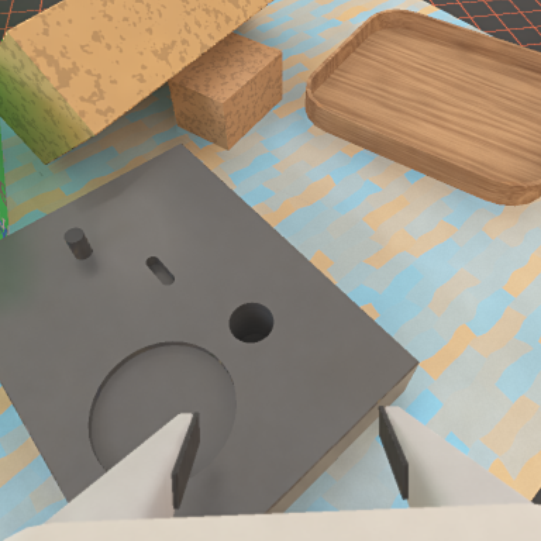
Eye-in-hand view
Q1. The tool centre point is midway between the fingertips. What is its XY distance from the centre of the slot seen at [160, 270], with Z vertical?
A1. 0.079 metres

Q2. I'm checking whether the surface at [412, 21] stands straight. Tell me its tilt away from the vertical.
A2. 2 deg

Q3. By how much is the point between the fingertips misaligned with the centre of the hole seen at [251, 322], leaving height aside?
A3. 0.044 metres

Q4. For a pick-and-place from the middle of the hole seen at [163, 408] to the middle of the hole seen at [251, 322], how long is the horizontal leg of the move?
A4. 0.039 metres

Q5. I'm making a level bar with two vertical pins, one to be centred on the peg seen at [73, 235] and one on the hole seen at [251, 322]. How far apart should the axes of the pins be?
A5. 0.071 metres

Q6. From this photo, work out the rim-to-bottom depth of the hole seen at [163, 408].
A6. 0.003 metres

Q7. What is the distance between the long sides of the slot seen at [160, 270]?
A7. 0.005 metres

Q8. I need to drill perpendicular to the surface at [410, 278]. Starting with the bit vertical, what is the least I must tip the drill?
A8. 0 deg

